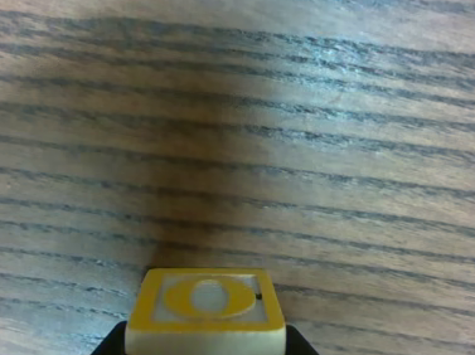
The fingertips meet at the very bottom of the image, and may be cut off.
how far left-right is the yellow-faced cube relative to the hand
Use a full sentence. To line the gripper up with the yellow-faced cube, it needs to move 2 millimetres to the left.
My hand camera: how far up or down to the yellow-faced cube from my aim? Use a full sentence. For the arm to point straight at the yellow-faced cube, its up/down shift in the gripper's own frame is 17 millimetres up.
